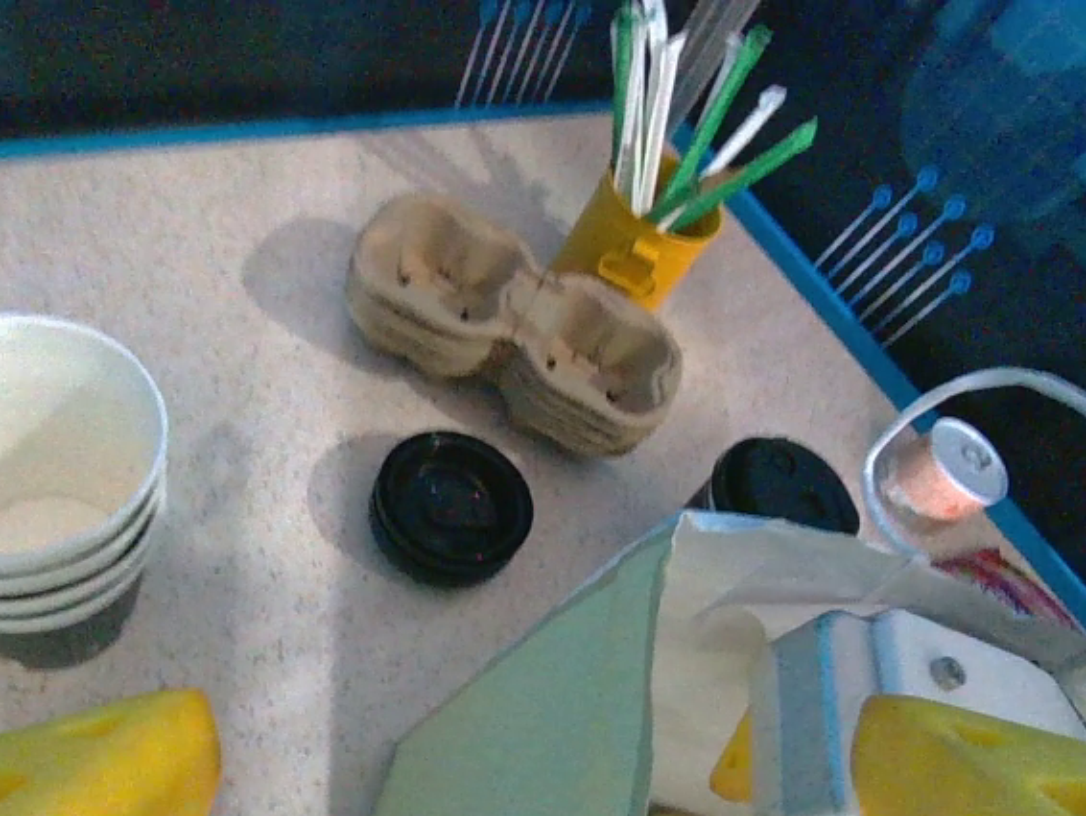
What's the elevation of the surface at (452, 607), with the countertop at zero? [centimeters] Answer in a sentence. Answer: Relative to the countertop, the height of the surface at (452, 607) is 0.0 cm.
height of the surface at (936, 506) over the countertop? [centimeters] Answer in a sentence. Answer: Relative to the countertop, the height of the surface at (936, 506) is 3.4 cm.
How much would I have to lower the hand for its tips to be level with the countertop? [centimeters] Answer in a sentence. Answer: To bring its tips level with the countertop, the hand must descend 29.8 cm.
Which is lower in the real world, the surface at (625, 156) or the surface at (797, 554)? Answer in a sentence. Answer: The one that's lower is the surface at (625, 156).
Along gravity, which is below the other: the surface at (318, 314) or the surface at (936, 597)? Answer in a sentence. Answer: The one that's lower is the surface at (318, 314).
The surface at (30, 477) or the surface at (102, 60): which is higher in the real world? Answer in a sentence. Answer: Of the surface at (30, 477) and the surface at (102, 60), the surface at (30, 477) is higher.
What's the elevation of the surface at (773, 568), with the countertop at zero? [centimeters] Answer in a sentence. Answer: The surface at (773, 568) is 25.6 cm above the countertop.
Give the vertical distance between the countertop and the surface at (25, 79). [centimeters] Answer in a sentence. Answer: Measured up from the countertop, the surface at (25, 79) is at 3.5 cm.
